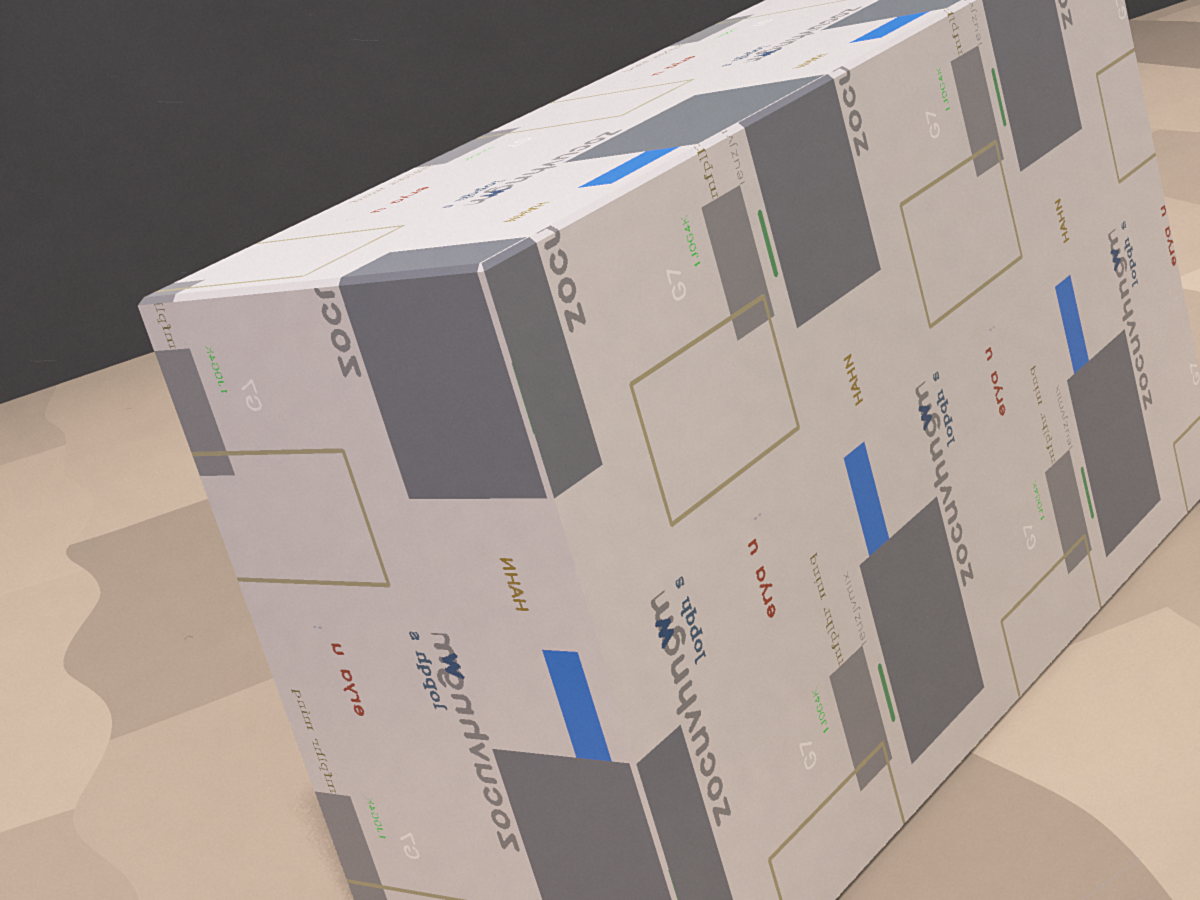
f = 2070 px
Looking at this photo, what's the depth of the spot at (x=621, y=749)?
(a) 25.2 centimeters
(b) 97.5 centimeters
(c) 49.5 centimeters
a
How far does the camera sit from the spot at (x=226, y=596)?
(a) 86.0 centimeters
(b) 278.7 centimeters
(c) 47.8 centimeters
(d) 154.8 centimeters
c
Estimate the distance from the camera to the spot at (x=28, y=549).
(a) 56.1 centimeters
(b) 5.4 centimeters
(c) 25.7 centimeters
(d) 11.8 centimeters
a
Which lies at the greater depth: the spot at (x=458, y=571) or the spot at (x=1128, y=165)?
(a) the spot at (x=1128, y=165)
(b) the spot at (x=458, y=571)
a
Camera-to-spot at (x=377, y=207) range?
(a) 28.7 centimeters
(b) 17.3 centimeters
a
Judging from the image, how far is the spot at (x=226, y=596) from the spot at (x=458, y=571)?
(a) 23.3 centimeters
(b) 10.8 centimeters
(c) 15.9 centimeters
a
